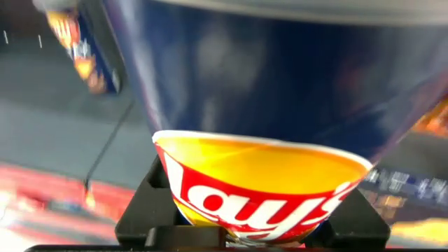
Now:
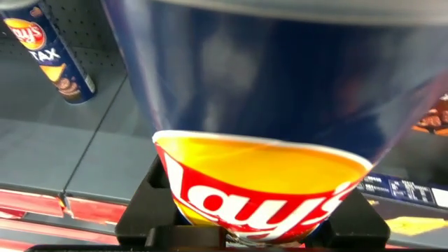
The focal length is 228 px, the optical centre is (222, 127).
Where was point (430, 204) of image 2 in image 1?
out of view
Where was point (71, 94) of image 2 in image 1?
[98, 89]
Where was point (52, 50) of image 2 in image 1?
[85, 47]
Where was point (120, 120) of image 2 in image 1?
[143, 115]
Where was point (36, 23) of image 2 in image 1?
[74, 23]
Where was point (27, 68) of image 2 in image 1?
[61, 65]
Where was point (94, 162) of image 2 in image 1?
[117, 153]
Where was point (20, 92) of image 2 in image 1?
[54, 86]
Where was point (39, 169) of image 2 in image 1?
[67, 157]
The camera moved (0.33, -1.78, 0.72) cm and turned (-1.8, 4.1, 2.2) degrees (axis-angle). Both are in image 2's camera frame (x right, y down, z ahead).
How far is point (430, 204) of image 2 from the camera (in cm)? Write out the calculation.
Same point in image 1: out of view, so can't triangulate
Depth ~ 26.5 cm
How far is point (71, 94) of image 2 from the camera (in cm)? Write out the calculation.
Same point in image 1: (98, 89)
Lens distortion: small
Corrected for the turn = (98, 89) rotated by (1.8, -4.1, -2.2) degrees = (74, 85)
Shift in y = 85 - 94 = -9 px, too small to triangulate
Depth ~ 42.3 cm
